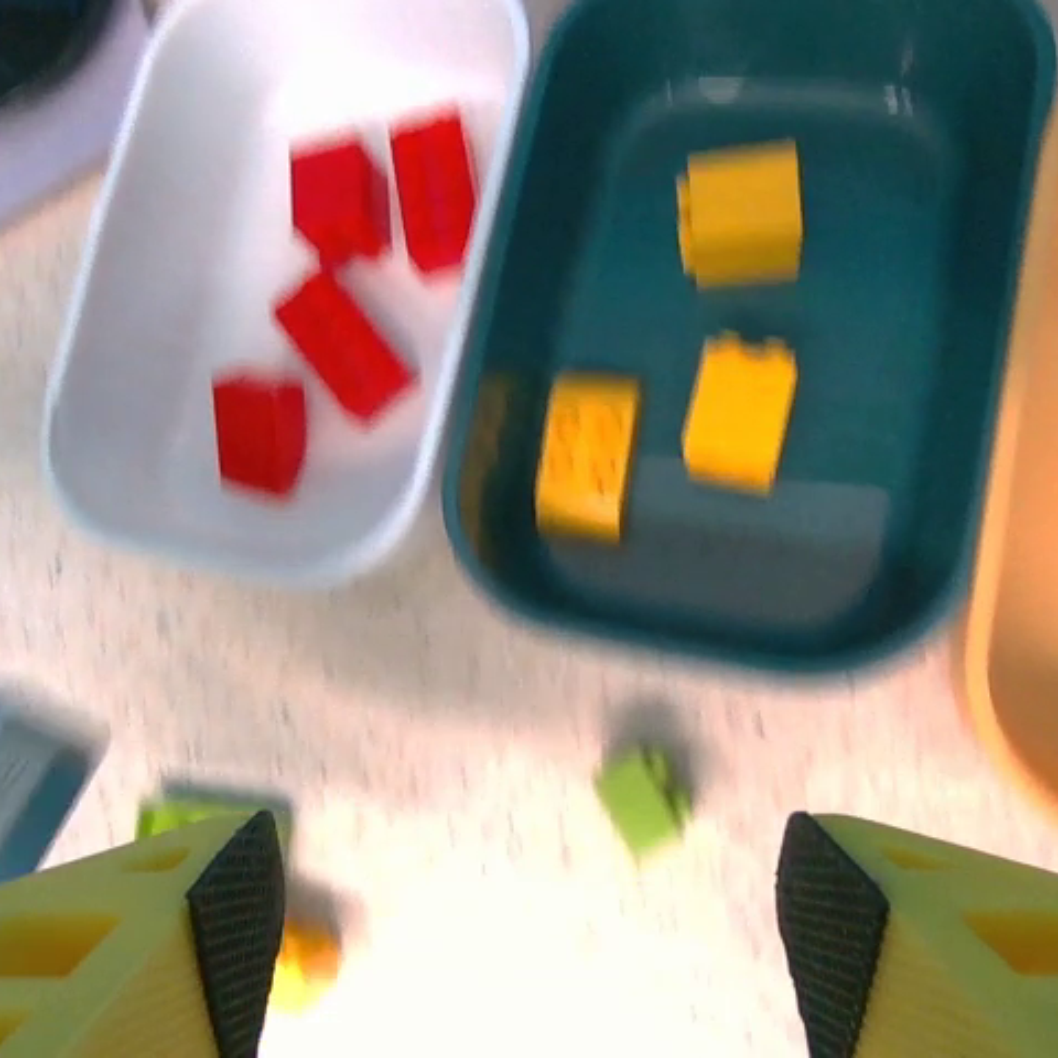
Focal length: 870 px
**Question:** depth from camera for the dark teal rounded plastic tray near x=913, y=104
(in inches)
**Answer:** 12.7 inches

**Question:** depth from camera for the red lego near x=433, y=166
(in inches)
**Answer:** 14.0 inches

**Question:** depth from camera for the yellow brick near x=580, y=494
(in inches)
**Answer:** 12.5 inches

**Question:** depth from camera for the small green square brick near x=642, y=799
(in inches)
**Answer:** 11.3 inches

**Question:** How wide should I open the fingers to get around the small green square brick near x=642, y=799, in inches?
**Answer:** 1.0 inches

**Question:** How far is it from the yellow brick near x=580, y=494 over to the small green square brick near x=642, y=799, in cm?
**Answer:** 10.9 centimetres

